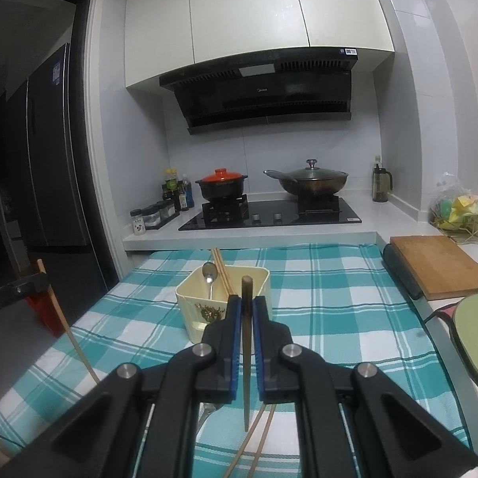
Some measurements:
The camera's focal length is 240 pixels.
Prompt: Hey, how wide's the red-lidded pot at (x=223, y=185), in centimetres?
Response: 21 cm

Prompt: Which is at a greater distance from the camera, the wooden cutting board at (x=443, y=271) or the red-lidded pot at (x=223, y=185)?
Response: the red-lidded pot

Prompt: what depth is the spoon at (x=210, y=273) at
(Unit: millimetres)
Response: 520 mm

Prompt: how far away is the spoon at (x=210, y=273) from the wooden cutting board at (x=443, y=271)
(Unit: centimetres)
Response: 55 cm

